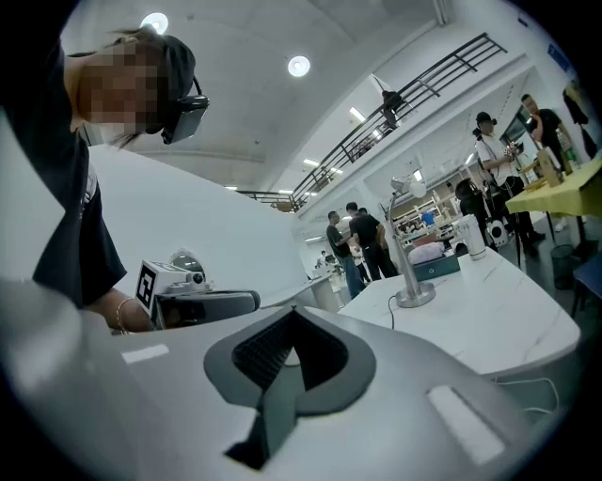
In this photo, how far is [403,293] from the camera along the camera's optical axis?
45.0 centimetres

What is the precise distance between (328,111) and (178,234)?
15.449 feet

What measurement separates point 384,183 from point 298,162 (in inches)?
154.47

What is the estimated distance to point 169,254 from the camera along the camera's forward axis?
4.237 ft

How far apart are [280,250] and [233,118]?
4.610 meters

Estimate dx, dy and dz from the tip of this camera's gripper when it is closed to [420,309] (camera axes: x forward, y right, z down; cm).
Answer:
(21.9, 38.5, 17.0)

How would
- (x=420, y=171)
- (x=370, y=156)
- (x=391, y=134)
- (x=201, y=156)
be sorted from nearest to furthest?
(x=391, y=134), (x=370, y=156), (x=420, y=171), (x=201, y=156)

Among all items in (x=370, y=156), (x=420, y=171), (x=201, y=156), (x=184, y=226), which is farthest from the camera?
(x=201, y=156)

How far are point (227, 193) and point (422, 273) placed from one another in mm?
2381

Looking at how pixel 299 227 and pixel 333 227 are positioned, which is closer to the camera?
pixel 333 227

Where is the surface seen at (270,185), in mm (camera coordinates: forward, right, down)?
(6149, -1200, -2311)

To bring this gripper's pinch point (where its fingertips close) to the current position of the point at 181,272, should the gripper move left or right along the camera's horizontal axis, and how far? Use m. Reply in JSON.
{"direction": "left", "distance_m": 0.171}

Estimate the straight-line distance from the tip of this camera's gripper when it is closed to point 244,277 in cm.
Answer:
183.2

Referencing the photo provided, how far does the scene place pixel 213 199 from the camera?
1.859 metres

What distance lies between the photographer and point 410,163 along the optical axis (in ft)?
9.894

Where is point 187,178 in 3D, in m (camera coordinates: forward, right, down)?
(1.709, -1.607, -0.852)

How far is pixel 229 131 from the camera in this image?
13.020 ft

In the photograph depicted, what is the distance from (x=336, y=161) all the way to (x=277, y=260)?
345.7 cm

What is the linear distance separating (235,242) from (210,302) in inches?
73.16

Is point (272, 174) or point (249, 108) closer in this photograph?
point (249, 108)

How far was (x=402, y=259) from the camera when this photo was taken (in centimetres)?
44.1

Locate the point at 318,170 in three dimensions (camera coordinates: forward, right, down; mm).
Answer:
(4545, 719, -2251)

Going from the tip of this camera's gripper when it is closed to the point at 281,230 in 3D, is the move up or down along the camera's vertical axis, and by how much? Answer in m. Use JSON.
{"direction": "up", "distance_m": 0.159}

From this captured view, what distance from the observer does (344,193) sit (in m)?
3.430

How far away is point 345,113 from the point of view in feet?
13.172

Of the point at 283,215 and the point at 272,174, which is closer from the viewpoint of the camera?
the point at 283,215

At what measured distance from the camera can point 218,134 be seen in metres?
3.944
